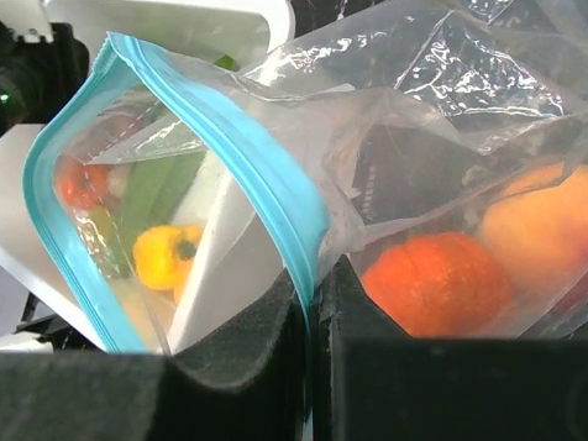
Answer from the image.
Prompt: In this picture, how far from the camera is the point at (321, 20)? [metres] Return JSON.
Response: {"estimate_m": 0.566}

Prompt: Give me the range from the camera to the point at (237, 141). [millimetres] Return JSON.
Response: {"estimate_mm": 113}

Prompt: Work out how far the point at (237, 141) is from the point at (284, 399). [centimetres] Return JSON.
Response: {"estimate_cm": 5.2}

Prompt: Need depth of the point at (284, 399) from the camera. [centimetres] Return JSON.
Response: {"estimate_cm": 9.0}

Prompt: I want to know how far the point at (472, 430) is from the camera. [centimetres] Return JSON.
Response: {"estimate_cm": 3.0}

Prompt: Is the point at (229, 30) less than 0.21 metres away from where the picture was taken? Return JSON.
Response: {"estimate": false}

